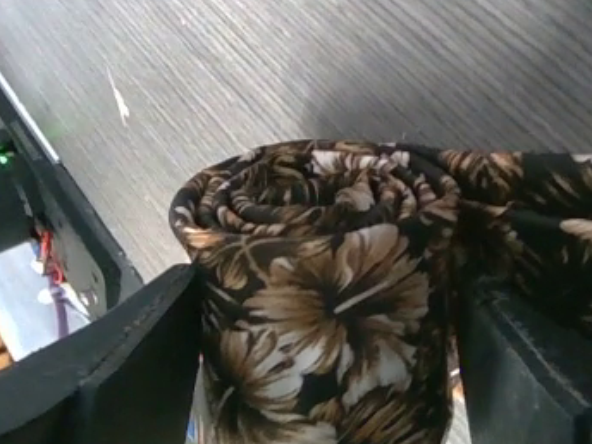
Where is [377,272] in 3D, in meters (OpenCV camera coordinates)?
(0.013, 0.008, 0.118)

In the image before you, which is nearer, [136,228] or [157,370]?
[157,370]

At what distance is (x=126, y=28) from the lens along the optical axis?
25.5cm

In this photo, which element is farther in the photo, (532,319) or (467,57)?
(467,57)

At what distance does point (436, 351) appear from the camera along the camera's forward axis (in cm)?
12.8

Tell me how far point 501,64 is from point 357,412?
6.3 centimetres

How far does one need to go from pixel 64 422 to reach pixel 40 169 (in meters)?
0.353

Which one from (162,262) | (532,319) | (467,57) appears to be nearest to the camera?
(532,319)

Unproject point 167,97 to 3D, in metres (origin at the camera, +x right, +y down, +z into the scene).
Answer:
(-0.042, -0.042, 0.249)

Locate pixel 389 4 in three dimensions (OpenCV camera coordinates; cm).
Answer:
(1.8, -4.3, 14.3)

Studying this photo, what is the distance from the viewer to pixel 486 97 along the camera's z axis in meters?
0.132

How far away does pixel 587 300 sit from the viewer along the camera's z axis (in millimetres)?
114

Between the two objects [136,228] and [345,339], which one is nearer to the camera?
[345,339]

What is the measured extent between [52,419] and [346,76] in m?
0.108

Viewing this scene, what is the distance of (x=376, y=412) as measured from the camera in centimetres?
12.3

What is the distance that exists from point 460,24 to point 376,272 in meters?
0.047

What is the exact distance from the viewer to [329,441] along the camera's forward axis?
122 millimetres

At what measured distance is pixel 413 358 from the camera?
12.3 cm

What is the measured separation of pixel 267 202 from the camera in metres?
0.143

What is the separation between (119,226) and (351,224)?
25.0 cm

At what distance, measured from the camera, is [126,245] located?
36.0 centimetres

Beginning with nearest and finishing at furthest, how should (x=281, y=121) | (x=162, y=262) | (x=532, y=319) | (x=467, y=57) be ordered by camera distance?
(x=532, y=319) < (x=467, y=57) < (x=281, y=121) < (x=162, y=262)

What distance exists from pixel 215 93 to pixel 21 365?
0.445 feet
